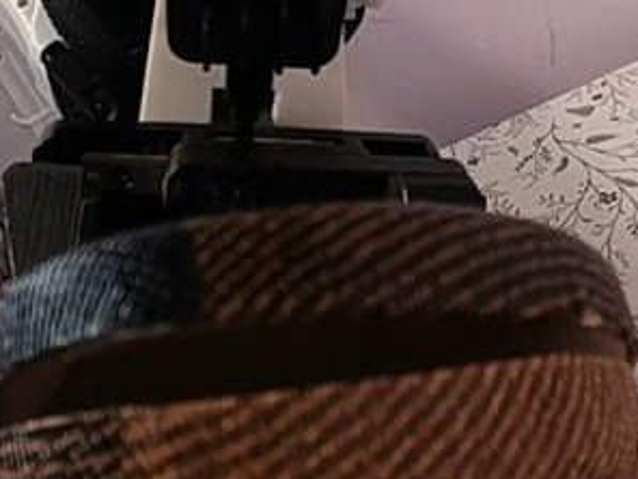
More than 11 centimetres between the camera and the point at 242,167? yes
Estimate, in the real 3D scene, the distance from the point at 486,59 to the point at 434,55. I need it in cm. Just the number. 5.8
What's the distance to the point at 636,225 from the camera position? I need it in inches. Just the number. 19.5
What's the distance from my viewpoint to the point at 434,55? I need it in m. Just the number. 0.752
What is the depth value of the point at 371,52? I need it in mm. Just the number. 748
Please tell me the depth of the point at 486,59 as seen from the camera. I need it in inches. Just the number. 29.8
